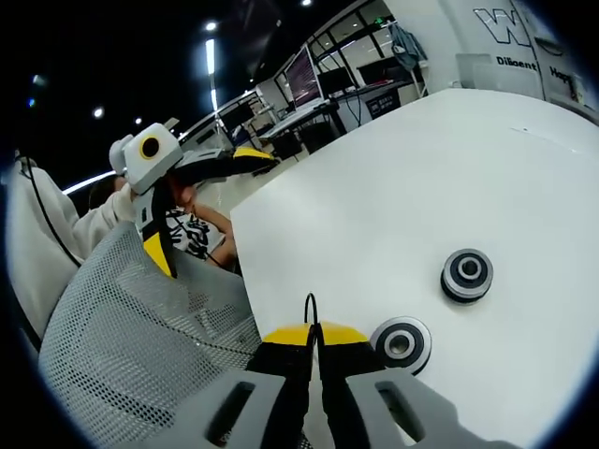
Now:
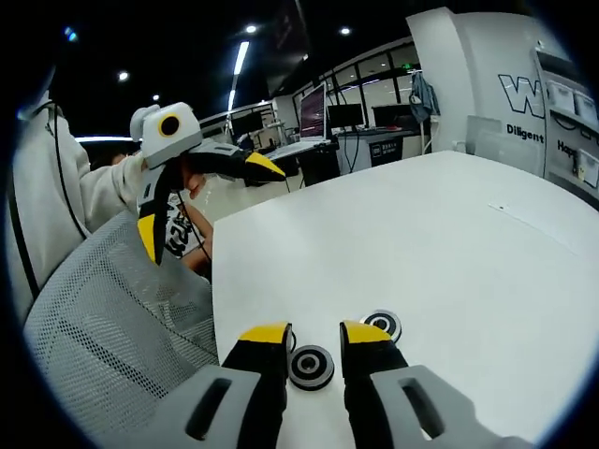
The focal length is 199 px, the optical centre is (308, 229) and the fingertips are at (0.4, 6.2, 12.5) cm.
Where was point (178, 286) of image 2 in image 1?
[210, 290]
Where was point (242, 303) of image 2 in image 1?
[280, 291]
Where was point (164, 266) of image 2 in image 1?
[183, 278]
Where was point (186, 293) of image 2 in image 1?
[220, 295]
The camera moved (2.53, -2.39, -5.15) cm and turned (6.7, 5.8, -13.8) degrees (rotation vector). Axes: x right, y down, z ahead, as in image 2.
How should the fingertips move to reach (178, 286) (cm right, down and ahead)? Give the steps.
Match in image 1: (210, 290)
Lens distortion: too large to triangulate
Depth ≈ 23.7 cm
Right of the camera ≈ -19.0 cm
Down from the camera ≈ 8.3 cm
Offset = (right, down, depth) − fingertips = (-19.0, 8.3, 23.7) − (0.4, 6.2, 12.5) = (-19.4, 2.1, 11.2) cm
Would closing now pinch that exact spot? no
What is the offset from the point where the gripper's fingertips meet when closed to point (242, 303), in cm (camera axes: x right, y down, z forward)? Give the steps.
Match in image 1: (280, 291)
Lens distortion: small
Corrected for the turn = (280, 291) rotated by (-6.7, -5.8, 13.8) degrees = (240, 308)
Disparity in y = 308 − 303 = 5 px, too small to triangulate
Depth ≈ 24.7 cm
Right of the camera ≈ -8.9 cm
Down from the camera ≈ 10.0 cm
Offset = (right, down, depth) − fingertips = (-8.9, 10.0, 24.7) − (0.4, 6.2, 12.5) = (-9.3, 3.8, 12.2) cm
Would closing now pinch that exact spot? no
